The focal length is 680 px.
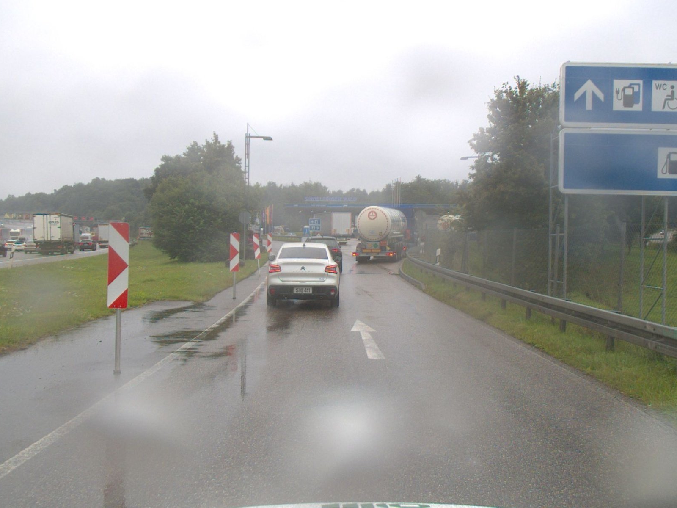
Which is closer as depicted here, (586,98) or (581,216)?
(586,98)

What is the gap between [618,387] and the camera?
25.6 ft

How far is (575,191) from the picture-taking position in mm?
13979

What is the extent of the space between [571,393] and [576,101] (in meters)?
8.33

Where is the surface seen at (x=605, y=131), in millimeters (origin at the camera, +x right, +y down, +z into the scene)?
(5479, -2395, 13992)

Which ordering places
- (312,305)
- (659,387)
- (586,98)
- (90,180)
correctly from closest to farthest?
(659,387) → (90,180) → (586,98) → (312,305)

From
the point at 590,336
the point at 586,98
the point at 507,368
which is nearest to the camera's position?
the point at 507,368

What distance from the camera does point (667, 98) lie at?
14.0 m

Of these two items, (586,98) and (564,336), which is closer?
(564,336)

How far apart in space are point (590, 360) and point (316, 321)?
24.7 feet

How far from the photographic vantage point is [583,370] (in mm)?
8693

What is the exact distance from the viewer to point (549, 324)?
43.0ft

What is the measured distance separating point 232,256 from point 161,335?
10.3 m

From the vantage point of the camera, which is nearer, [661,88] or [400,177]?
[661,88]

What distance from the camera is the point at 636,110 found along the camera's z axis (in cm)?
1397

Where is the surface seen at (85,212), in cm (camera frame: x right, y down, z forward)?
(-302, -47, 815)

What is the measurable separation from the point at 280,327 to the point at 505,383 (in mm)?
8167

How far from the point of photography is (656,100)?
14.0 meters

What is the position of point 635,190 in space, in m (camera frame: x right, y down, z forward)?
(6.10, -1.24, 14.01)

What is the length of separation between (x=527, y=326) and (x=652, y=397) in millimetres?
5457

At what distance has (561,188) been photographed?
14027mm

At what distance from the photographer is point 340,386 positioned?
771 centimetres

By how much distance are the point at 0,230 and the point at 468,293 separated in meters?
13.6
